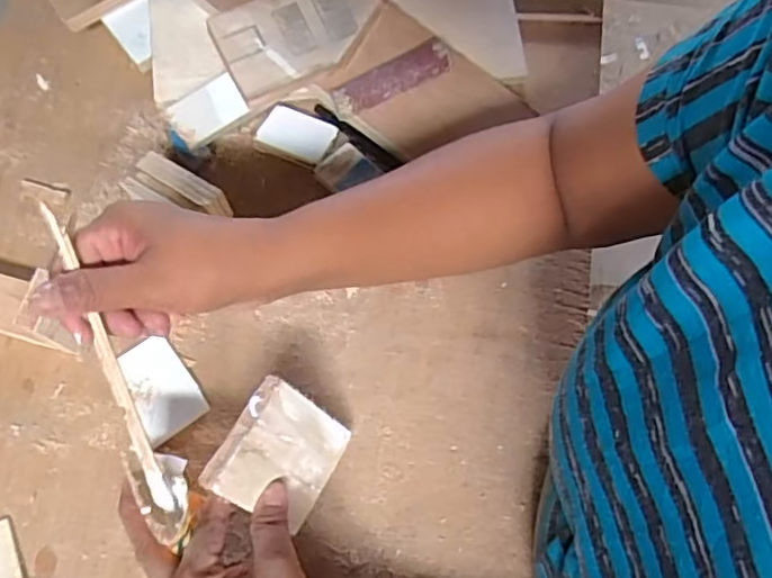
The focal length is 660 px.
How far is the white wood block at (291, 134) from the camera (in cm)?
53.8
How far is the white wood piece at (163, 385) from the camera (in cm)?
46.8
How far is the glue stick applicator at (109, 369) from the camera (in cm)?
34.9
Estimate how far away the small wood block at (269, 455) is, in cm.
42.1
